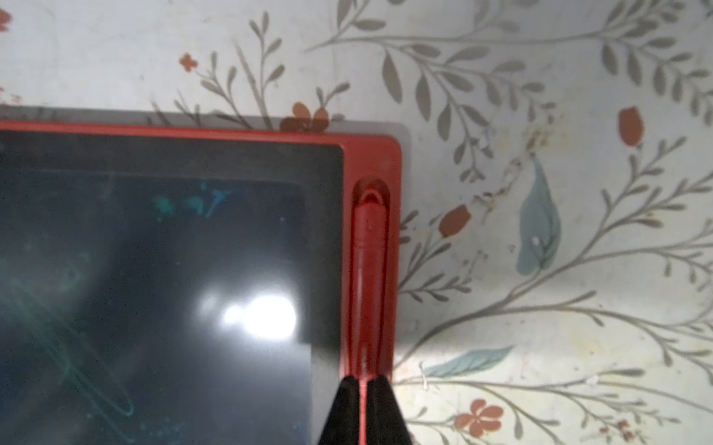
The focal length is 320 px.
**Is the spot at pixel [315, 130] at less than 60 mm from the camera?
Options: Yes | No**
No

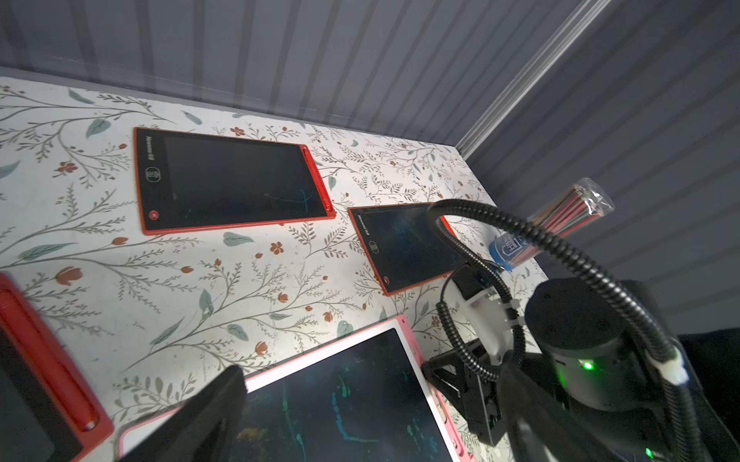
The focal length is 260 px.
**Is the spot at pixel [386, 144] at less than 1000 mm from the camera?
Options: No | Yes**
Yes

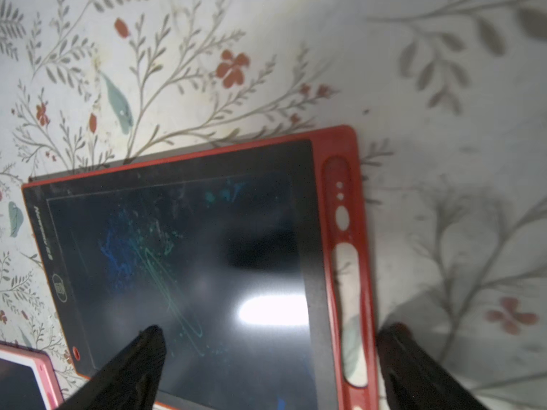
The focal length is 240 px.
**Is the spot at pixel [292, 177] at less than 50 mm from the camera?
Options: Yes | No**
No

